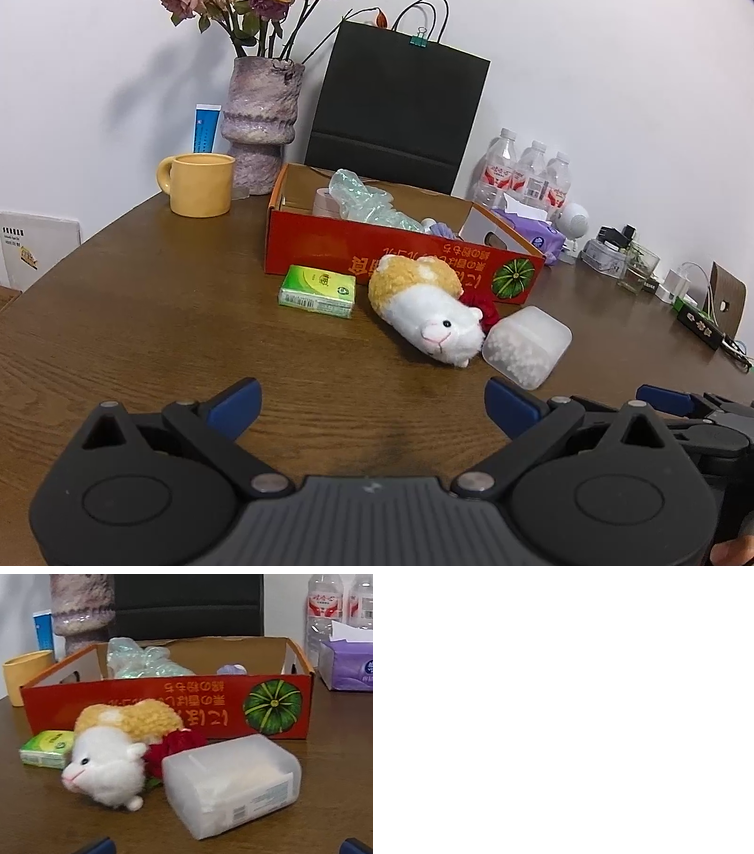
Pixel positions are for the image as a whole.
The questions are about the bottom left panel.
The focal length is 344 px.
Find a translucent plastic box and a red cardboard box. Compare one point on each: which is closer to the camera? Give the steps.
Translucent plastic box: at (233, 786), depth: about 22.5 cm
Red cardboard box: at (57, 703), depth: about 34.9 cm
Depths: 22.5 < 34.9
Closer to the camera: translucent plastic box
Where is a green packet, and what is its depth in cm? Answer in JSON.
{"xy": [47, 748], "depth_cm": 31.7}
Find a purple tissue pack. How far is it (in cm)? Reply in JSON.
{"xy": [367, 669], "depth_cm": 48.4}
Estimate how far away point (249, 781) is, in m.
0.230
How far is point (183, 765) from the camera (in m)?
0.238
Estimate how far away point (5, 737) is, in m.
0.396
